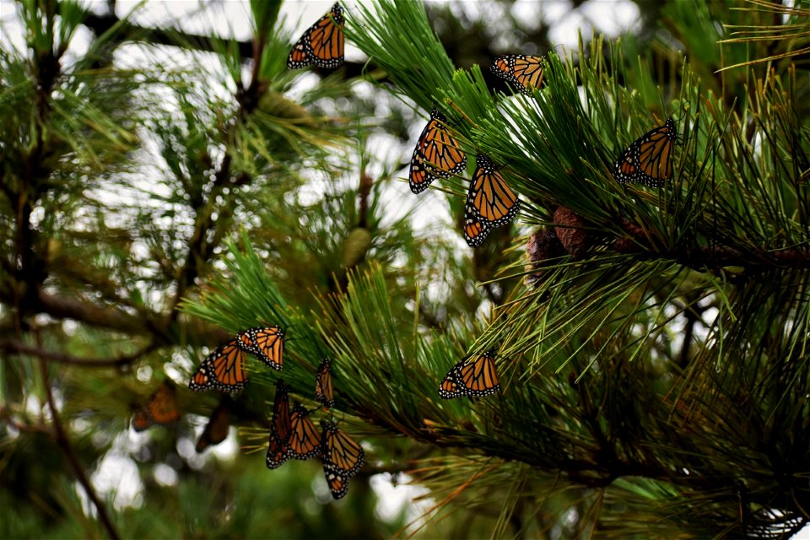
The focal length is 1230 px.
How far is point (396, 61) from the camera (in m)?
0.82
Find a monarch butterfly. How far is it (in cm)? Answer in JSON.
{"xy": [279, 427], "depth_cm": 91.0}
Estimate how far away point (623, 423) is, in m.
0.93
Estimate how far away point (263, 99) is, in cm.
116.7
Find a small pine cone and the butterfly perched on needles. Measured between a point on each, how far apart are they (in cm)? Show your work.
Small pine cone: at (541, 253), depth: about 83.6 cm
Butterfly perched on needles: at (487, 202), depth: about 79.9 cm
Offset in the image plane: about 5.1 cm
Depth offset = 83.6 - 79.9 = 3.7 cm
Total distance = sqrt(offset in the image plane^2 + depth offset^2) = sqrt(5.1^2 + 3.7^2) = 6.3 cm
